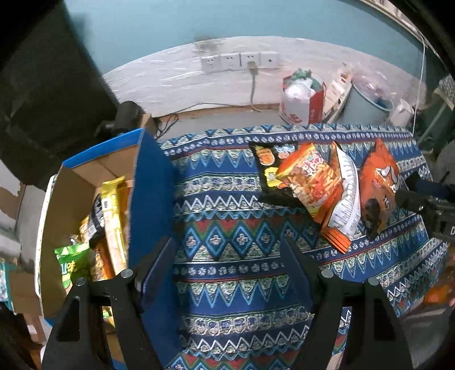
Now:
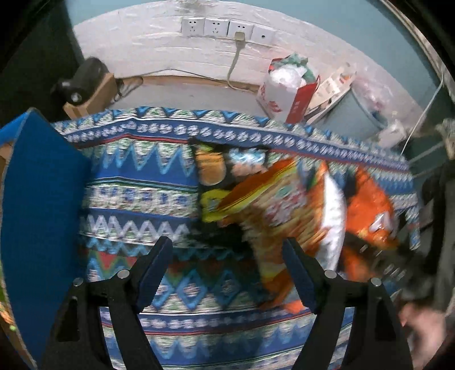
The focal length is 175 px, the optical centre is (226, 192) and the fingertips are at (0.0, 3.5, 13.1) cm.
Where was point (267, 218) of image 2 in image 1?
[304, 173]
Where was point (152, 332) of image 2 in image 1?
[239, 277]
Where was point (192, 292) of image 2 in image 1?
[266, 239]
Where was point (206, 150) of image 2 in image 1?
[260, 148]
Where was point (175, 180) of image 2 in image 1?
[243, 170]
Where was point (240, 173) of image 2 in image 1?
[283, 157]
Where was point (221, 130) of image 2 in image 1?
[265, 137]
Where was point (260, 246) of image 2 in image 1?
[305, 194]
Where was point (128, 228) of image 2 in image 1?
[218, 201]
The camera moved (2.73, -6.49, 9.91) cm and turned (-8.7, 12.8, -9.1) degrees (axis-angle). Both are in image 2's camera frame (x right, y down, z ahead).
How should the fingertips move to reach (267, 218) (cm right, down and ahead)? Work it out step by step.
Same point in image 1: (304, 173)
Lens distortion: small
Corrected for the turn = (304, 173) rotated by (8.7, -12.8, 9.1) degrees = (266, 157)
Shift in y = 157 − 218 = -61 px
Pixels from centre = 157 − 192 = -35 px
Depth = (focal length × move down − pixels from centre × move ahead) ÷ shift = (175 × (-6.49) − (-35) × 9.91) ÷ (-61) = (-1135.75 − (-346.85)) ÷ (-61) = -788.9 ÷ (-61) = 12.9 cm
Right of the camera ≈ 3.2 cm
Down from the camera ≈ 2.0 cm
From the fingertips = (right, down, depth) − fingertips = (3.2, 2.0, 12.9) − (0.0, 3.5, 13.1) = (3.2, -1.5, -0.2) cm
Between the fingers? maybe
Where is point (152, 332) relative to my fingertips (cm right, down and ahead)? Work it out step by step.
Same point in image 1: (239, 277)
Lens distortion: too large to triangulate
Estimated depth ≈ 12.2 cm
Right of the camera ≈ -7.5 cm
Down from the camera ≈ 14.3 cm
From the fingertips = (right, down, depth) − fingertips = (-7.5, 14.3, 12.2) − (0.0, 3.5, 13.1) = (-7.5, 10.8, -0.9) cm
Between the fingers? no
